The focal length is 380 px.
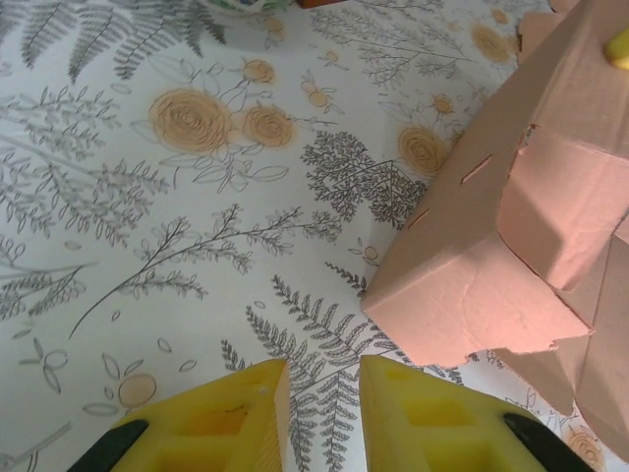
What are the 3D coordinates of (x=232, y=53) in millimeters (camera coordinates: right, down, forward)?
(-50, -108, 225)

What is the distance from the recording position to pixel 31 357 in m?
0.14

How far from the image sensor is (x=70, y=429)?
13.1 cm

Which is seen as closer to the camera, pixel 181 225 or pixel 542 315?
pixel 542 315

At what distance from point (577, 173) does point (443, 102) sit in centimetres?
18.1

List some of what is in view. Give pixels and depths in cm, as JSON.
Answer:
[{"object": "counter", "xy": [147, 245], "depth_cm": 16.5}]

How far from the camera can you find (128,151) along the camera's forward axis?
0.582 ft

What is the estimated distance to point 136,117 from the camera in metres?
0.19

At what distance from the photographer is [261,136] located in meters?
0.21

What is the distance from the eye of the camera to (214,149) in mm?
195

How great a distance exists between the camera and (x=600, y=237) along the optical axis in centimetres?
12.3

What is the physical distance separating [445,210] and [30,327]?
0.17m

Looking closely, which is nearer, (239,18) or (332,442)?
(332,442)

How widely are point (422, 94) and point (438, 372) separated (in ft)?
0.63

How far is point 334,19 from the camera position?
0.27 metres

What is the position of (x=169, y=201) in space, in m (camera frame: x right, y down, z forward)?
(-0.068, -0.016, 0.176)

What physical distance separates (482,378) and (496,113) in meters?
0.14

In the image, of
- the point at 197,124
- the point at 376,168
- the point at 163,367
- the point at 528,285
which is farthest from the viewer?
the point at 376,168
